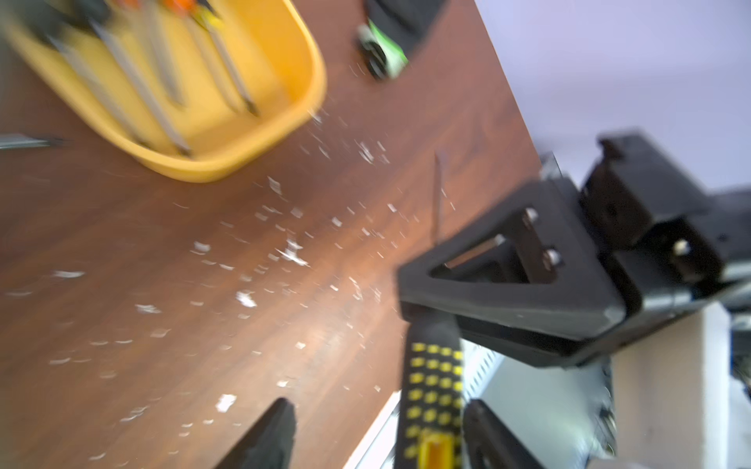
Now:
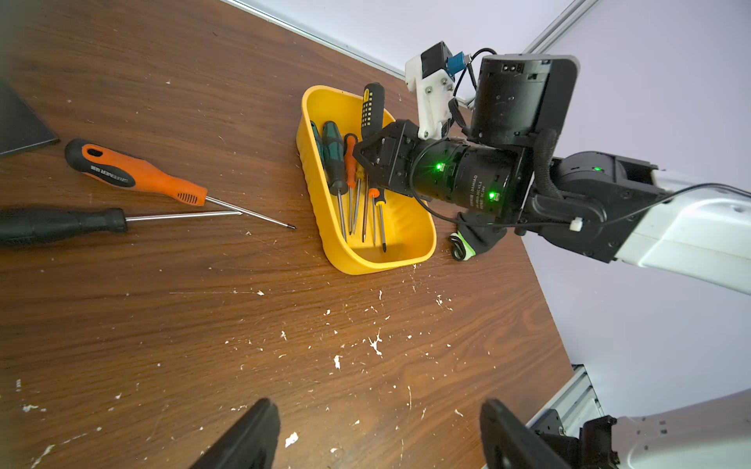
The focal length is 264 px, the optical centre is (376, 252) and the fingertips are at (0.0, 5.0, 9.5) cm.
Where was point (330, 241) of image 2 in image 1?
[128, 154]
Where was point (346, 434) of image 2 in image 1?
[292, 363]
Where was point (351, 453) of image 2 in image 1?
[305, 375]
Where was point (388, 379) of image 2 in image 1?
[324, 285]
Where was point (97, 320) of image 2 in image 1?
out of view
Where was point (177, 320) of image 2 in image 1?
out of view
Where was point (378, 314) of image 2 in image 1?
[282, 214]
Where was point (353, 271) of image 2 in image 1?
[207, 177]
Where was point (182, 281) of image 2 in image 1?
out of view
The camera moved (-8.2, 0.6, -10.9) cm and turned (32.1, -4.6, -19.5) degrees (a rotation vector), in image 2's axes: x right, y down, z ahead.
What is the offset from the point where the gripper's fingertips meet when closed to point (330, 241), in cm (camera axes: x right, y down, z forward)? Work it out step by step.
Match in image 1: (128, 154)
Lens distortion: small
Corrected for the turn = (128, 154) rotated by (-32.1, 4.6, 19.5) degrees = (204, 244)
Disparity in x = 204 - 330 = -126 px
Pixels from centre = 204 - 376 = -172 px
Depth = (focal length * move right - pixels from centre * move ahead) / disparity = (264 * (-8.2) - (-172) * (-10.9)) / (-126) = (-2164.8 - 1874.8) / (-126) = -4039.6 / (-126) = 32.1 cm
Right of the camera = (x - centre x) * depth / focal length = (330 - 376) * 32.1 / 264 = -5.6 cm
Down from the camera = (y - centre y) * depth / focal length = (241 - 252) * 32.1 / 264 = -1.3 cm
Offset = (right, down, depth) - fingertips = (-5.6, -1.3, 32.1) - (0.0, 5.0, 9.5) = (-5.6, -6.3, 22.6) cm
Would closing now pinch that exact spot? no
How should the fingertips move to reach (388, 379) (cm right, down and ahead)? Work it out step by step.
Match in image 1: (324, 285)
Lens distortion: small
Corrected for the turn = (324, 285) rotated by (-32.1, 4.6, 19.5) degrees = (297, 438)
Disparity in x = 297 - 388 = -91 px
Pixels from centre = 297 - 376 = -79 px
Depth = (focal length * move right - pixels from centre * move ahead) / disparity = (264 * (-8.2) - (-79) * (-10.9)) / (-91) = (-2164.8 - 861.1) / (-91) = -3025.9 / (-91) = 33.3 cm
Right of the camera ~ 1.6 cm
Down from the camera ~ 14.8 cm
Offset = (right, down, depth) - fingertips = (1.6, 14.8, 33.3) - (0.0, 5.0, 9.5) = (1.6, 9.8, 23.8) cm
Would closing now pinch that exact spot? no
